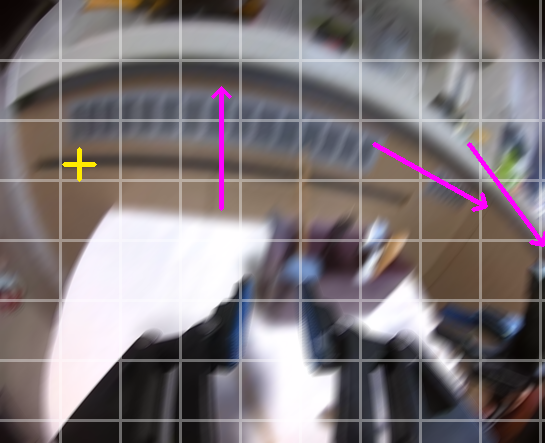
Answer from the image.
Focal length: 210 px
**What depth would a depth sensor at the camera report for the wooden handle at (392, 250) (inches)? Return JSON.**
{"answer_in": 10.3}

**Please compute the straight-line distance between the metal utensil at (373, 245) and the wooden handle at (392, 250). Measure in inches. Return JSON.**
{"answer_in": 1.2}

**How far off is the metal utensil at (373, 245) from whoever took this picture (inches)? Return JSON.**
{"answer_in": 11.2}

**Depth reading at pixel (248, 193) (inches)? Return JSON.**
{"answer_in": 14.5}

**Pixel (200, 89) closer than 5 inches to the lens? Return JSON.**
{"answer": false}

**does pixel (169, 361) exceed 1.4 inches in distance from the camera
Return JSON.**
{"answer": true}

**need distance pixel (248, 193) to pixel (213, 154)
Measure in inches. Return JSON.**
{"answer_in": 3.7}

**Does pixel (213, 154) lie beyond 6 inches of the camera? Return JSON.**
{"answer": true}

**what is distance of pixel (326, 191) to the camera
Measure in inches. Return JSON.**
{"answer_in": 15.4}

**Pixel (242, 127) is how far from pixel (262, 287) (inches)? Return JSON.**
{"answer_in": 9.2}

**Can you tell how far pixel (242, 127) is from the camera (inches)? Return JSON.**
{"answer_in": 11.4}

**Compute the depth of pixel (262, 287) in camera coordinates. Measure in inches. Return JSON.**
{"answer_in": 10.7}

